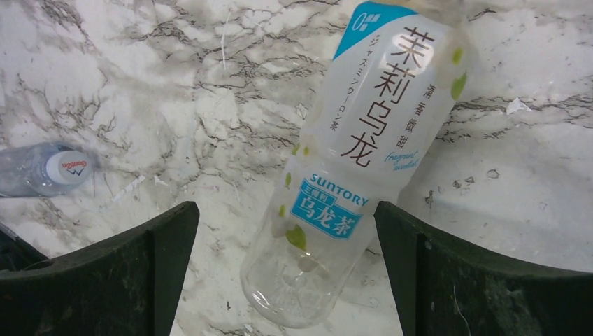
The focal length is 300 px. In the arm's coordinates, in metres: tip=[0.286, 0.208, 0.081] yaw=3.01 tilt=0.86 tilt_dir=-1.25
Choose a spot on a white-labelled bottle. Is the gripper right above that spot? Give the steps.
White-labelled bottle: pixel (46, 168)
Spot straight below the gripper: (290, 204)
Gap right in the image ≈ -0.261 m
Gap up in the image ≈ 0.005 m
Image right, in the arm's axes = (cos(yaw), sin(yaw)) = (cos(3.01), sin(3.01)) = (-0.991, 0.131)
Image up, in the arm's axes = (-sin(yaw), cos(yaw)) = (-0.131, -0.991)
Move = gap right · image right + gap up · image up = -0.261 · (-0.991, 0.131) + 0.005 · (-0.131, -0.991) = (0.258, -0.039) m
Goal = tip + move = (0.286, 0.208) + (0.258, -0.039) = (0.544, 0.169) m
Length of the move = √(0.258² + (-0.039)²) = 0.261 m
Lined up (within 0.02 m)? 0.261 ≥ 0.02, so no
